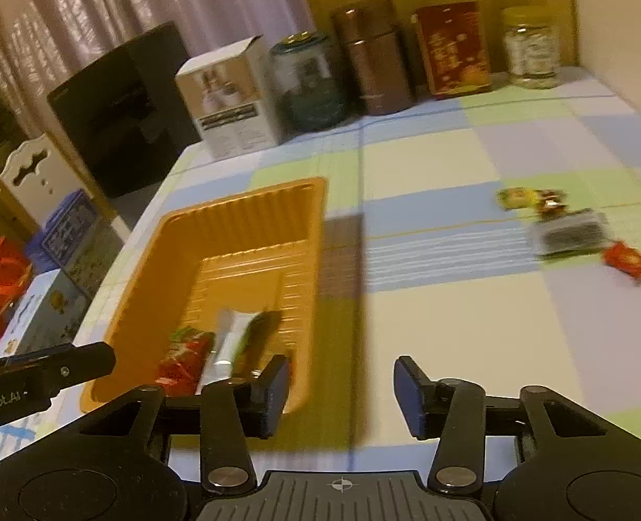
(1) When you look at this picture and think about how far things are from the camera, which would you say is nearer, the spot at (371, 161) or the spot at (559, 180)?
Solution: The spot at (559, 180)
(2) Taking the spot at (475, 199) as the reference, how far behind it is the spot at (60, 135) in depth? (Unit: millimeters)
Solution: 1216mm
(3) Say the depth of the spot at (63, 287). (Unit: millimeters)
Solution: 788mm
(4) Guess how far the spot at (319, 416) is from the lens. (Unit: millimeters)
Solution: 285mm
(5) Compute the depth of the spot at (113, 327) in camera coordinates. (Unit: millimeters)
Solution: 336mm
